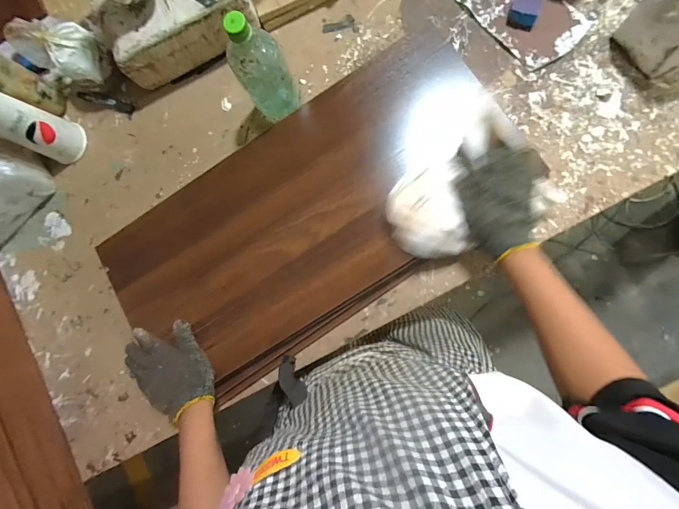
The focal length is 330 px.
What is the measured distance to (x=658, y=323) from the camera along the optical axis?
1226 mm

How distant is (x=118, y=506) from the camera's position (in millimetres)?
1437

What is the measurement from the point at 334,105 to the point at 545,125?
0.354m

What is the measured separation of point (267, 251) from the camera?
0.543m

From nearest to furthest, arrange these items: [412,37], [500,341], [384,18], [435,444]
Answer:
[435,444] < [412,37] < [384,18] < [500,341]

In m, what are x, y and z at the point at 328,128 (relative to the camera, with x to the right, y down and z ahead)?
(-0.019, -0.218, 0.564)

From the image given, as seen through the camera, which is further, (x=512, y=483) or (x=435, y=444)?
(x=435, y=444)

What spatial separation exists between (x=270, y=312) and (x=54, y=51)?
23.11 inches

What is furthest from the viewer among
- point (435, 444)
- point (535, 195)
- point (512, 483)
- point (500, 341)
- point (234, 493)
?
point (500, 341)

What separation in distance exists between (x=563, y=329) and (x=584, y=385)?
6.0 centimetres

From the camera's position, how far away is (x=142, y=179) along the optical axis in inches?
24.92

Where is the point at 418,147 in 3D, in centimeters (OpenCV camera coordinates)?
(12.6, -17.2, 52.4)

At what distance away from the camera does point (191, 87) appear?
638 mm

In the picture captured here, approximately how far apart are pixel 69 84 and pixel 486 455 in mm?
896

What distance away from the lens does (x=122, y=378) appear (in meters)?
0.614

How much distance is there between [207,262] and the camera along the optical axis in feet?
1.823

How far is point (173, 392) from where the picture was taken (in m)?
0.502

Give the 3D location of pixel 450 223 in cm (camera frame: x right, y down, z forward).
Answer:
(16.0, -4.4, 47.1)

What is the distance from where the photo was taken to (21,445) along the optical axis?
1.642 feet

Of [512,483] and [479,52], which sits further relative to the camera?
[479,52]

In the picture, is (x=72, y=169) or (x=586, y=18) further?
(x=72, y=169)

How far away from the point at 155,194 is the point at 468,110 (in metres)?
0.577

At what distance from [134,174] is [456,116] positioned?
0.597 metres
